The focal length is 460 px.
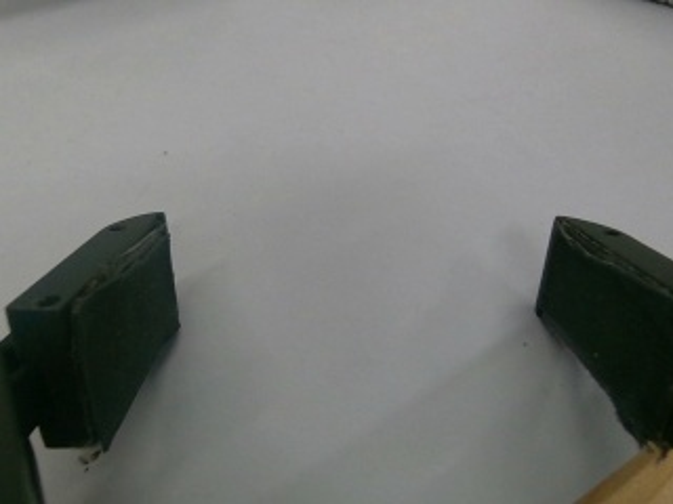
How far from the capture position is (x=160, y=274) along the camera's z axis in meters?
0.081

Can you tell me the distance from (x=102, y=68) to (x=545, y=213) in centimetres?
14.4

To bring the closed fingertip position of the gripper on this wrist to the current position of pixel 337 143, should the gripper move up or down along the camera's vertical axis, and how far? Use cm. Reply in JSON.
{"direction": "up", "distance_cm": 3.8}

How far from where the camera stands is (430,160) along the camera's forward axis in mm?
129

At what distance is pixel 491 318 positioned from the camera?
4.04 inches

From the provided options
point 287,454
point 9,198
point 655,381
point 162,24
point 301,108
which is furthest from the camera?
point 162,24

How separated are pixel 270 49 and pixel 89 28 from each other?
0.219 ft

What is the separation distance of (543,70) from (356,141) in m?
0.075

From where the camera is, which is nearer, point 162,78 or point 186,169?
point 186,169

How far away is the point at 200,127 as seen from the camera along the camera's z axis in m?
0.133

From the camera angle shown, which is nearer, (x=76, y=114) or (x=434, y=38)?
(x=76, y=114)

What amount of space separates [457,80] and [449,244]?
2.65 inches

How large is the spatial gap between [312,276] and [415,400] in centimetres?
3.6

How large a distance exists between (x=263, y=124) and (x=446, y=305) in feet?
0.246

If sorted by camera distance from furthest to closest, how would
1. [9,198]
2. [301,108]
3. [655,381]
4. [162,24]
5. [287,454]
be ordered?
[162,24]
[301,108]
[9,198]
[287,454]
[655,381]

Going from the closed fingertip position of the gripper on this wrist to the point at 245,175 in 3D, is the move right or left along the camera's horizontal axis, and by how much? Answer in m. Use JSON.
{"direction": "left", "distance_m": 0.033}

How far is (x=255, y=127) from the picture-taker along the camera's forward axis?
0.134 m

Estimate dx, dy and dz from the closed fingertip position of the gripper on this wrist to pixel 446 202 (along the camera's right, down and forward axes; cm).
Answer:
(2.1, -1.9, 0.8)

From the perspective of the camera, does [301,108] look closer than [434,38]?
Yes

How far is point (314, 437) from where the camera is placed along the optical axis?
0.087 metres

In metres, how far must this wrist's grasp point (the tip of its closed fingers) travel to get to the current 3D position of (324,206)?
0.022

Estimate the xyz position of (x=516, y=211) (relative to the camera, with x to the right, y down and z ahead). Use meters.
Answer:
(0.047, -0.011, 0.120)

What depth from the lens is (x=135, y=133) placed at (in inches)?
5.14

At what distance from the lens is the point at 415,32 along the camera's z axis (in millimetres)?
165

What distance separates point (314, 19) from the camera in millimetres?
168

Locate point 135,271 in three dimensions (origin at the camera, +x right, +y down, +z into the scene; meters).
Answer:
(-0.032, 0.003, 0.072)

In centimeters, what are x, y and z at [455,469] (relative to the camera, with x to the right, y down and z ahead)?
(2.2, 4.0, 8.5)
